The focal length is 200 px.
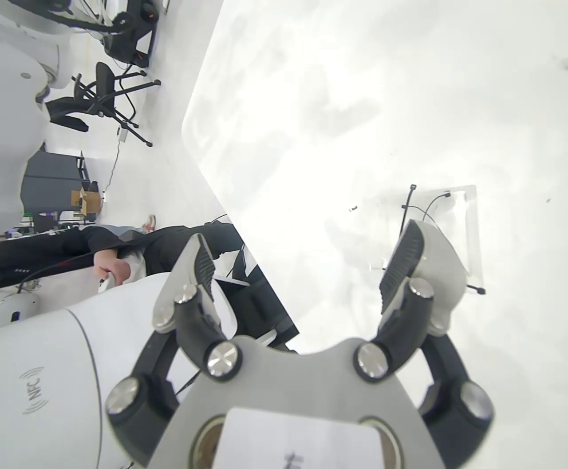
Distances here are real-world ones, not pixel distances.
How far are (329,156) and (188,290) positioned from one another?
248 millimetres

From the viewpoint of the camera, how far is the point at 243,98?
37.5cm

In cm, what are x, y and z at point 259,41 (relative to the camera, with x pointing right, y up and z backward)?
(-7.3, 31.1, -34.4)

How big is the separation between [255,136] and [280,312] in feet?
1.910

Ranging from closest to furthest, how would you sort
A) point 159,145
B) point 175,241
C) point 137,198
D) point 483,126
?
point 483,126, point 175,241, point 159,145, point 137,198

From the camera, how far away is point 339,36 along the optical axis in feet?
0.868

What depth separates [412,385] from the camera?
0.233m

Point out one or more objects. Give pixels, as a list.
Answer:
- clear plastic tray (471, 231)

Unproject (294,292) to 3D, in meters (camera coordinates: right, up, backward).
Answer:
(-0.011, -0.122, -0.330)

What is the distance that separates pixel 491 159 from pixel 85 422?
0.505m

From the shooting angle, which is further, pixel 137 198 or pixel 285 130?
pixel 137 198

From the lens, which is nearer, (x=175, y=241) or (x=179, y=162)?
(x=175, y=241)

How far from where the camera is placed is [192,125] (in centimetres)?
48.9

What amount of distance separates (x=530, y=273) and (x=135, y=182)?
354.8 cm

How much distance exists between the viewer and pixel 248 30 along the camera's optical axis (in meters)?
0.358

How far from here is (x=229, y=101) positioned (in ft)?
1.312

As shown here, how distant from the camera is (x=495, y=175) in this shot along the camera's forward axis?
185 millimetres

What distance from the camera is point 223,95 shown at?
1.345 feet
